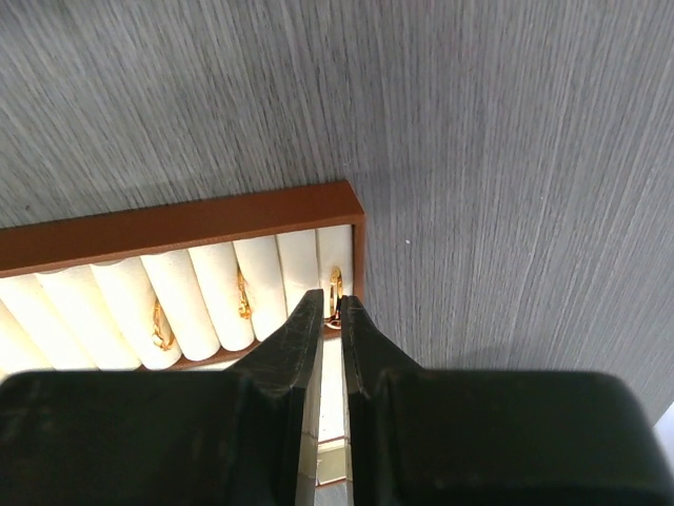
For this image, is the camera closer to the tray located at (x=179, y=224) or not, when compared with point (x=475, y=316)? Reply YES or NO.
YES.
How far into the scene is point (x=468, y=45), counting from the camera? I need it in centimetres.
About 13.5 cm.
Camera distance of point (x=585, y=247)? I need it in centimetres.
About 21.5 cm.
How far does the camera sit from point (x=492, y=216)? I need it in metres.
About 0.185 m.
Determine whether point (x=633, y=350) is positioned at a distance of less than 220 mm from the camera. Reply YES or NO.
NO.
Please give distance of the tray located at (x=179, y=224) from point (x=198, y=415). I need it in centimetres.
About 11.3 cm.
